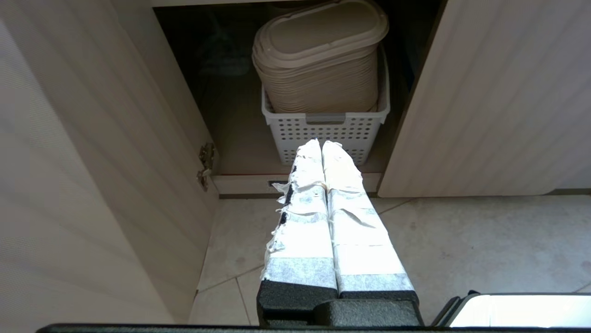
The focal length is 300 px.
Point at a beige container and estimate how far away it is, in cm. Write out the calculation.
Location: (315, 56)
Edge pixels: (252, 56), (376, 56)
Size in the image = 376 - 252 = 124 px
Physical size ≈ 22.9 cm
Depth = focal length * physical size / size in the image = 300 * 22.9 / 124 = 55.4 cm
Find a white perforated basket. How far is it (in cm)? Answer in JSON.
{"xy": [349, 128], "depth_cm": 62.5}
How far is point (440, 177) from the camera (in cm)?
65.0
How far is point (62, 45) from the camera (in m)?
0.303
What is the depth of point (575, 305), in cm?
41.3
